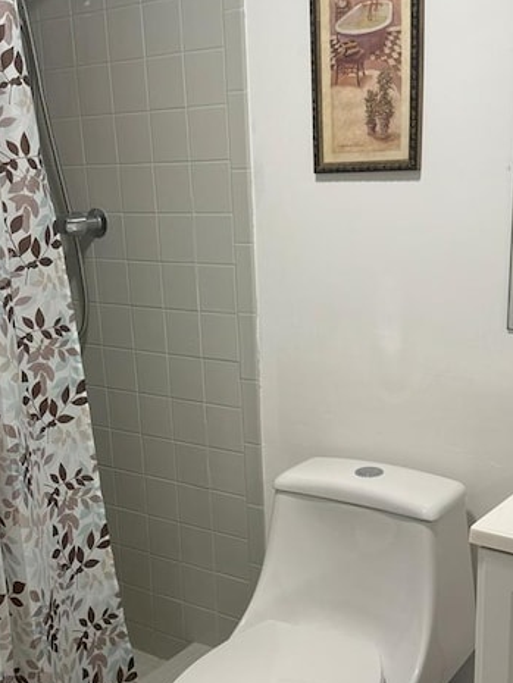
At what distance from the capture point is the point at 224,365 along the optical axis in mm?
2097

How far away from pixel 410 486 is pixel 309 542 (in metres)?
0.24

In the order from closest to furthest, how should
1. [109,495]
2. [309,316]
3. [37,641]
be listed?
[37,641] → [309,316] → [109,495]

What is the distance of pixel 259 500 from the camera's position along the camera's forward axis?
2.11 meters

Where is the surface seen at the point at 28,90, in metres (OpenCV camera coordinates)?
(-0.40, -0.44, 1.61)

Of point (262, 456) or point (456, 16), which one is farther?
point (262, 456)

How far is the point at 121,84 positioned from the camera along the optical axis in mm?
2143

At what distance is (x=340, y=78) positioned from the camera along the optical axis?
5.86 feet

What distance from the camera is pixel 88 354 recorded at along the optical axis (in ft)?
7.86

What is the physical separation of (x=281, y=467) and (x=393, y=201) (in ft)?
2.21

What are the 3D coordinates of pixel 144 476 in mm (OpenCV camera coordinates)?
(-295, 359, 2322)

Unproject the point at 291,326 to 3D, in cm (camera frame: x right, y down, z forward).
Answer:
(8, -3, 197)

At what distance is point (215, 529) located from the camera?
2.19 meters

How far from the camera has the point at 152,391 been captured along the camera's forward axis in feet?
7.42

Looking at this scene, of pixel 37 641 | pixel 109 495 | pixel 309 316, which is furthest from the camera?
pixel 109 495

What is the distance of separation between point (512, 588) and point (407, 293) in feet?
2.34

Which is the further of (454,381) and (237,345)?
(237,345)

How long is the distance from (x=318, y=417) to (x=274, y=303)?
275 millimetres

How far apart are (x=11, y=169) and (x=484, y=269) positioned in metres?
0.88

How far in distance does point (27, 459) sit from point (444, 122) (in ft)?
3.26

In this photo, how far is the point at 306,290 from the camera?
1929mm

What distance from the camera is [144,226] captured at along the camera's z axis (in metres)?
2.18
